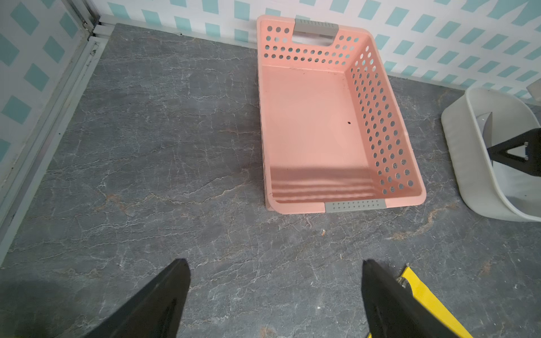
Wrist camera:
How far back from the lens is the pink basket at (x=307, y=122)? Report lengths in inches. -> 13.7
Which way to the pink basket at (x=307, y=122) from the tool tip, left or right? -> right
